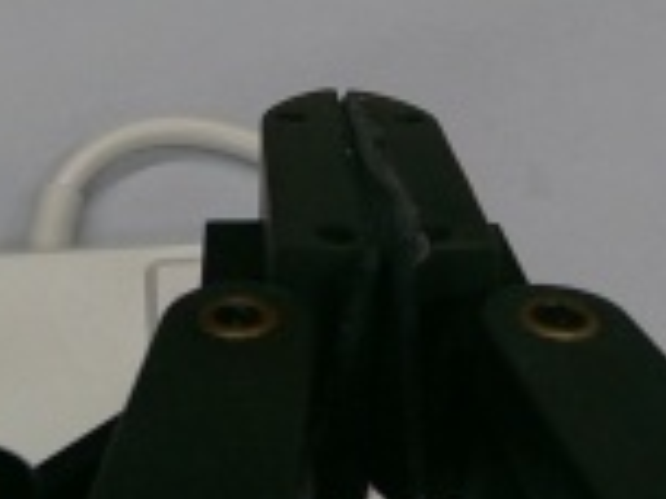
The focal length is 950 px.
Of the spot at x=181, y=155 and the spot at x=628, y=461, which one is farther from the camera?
the spot at x=181, y=155
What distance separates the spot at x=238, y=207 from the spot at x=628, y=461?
around 0.166 m
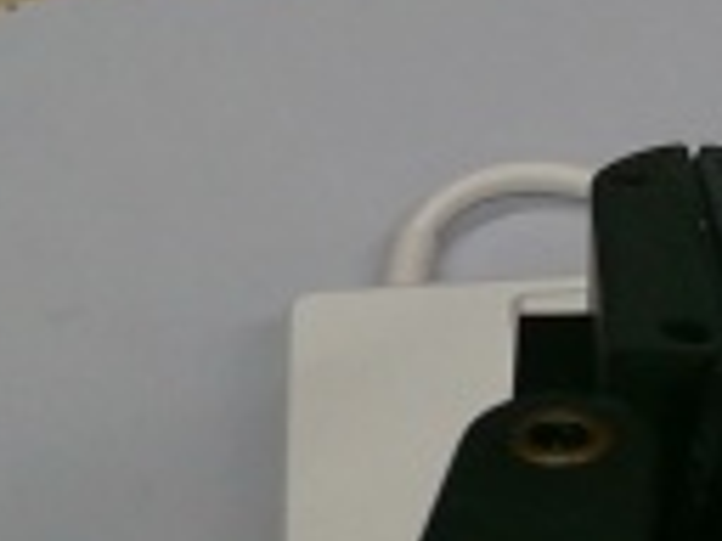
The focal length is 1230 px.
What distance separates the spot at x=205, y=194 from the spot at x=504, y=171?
around 0.067 m
